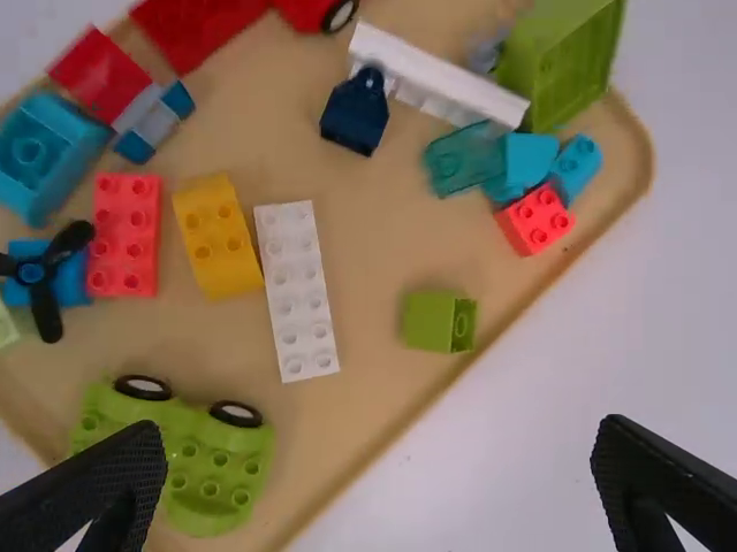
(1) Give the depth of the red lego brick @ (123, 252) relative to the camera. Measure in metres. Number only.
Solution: 0.240
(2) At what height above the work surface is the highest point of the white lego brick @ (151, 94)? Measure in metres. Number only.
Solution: 0.021
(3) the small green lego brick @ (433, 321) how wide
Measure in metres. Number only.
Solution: 0.041
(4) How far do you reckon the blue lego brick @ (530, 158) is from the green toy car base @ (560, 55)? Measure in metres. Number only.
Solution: 0.055
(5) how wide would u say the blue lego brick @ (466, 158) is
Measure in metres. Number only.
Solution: 0.043
